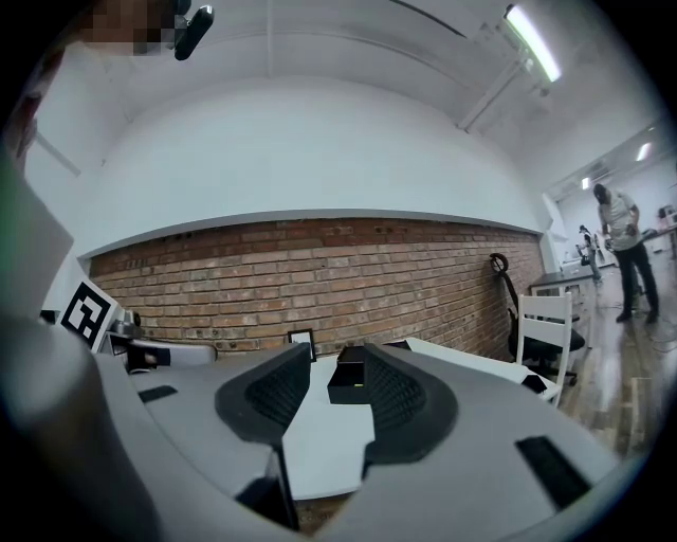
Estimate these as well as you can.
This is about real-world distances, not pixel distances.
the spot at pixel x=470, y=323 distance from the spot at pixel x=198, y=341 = 163 cm.
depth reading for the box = 45 cm.
